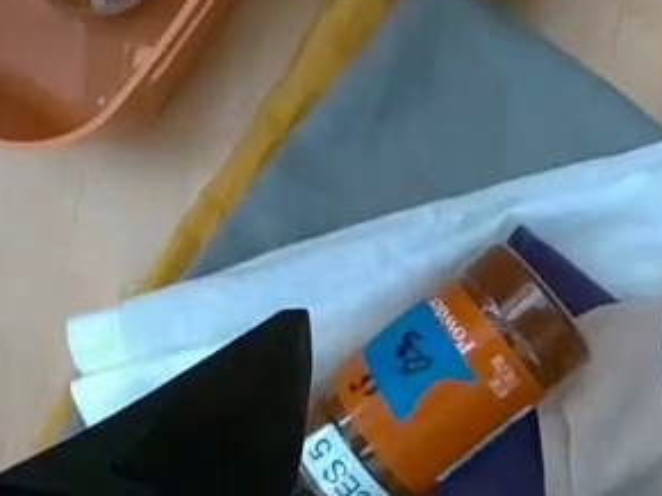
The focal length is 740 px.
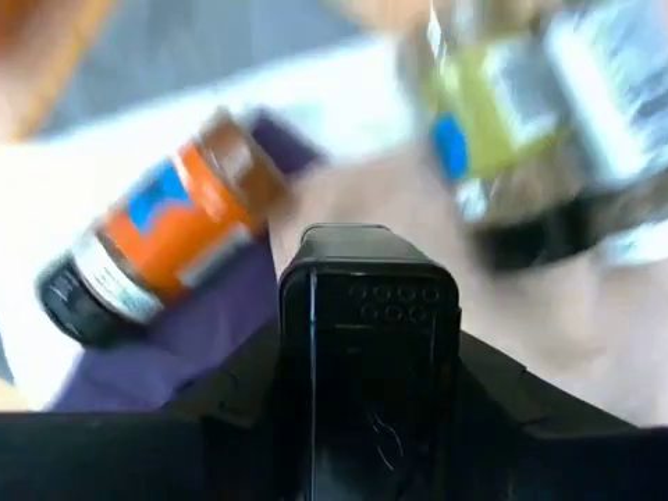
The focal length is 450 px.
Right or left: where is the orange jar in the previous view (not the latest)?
Right.
